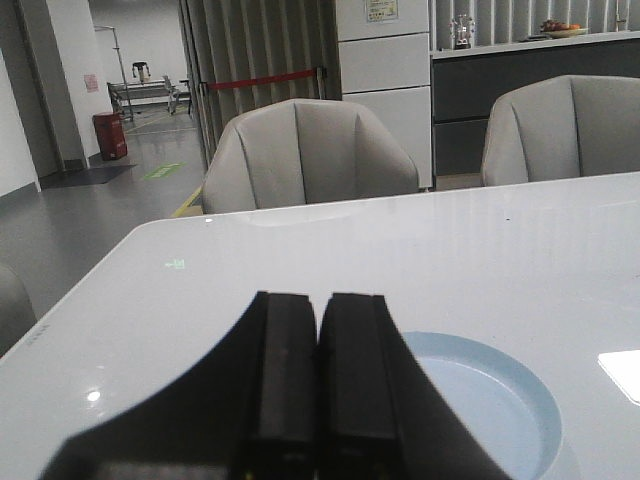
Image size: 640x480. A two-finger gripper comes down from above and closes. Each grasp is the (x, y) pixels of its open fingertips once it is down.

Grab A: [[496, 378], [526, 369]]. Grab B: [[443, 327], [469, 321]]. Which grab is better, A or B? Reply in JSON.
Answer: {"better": "A", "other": "misses"}

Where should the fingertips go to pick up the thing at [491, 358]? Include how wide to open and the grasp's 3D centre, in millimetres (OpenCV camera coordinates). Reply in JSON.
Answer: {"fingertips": [[469, 378], [516, 352]], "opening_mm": 57, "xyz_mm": [144, 123, 413]}

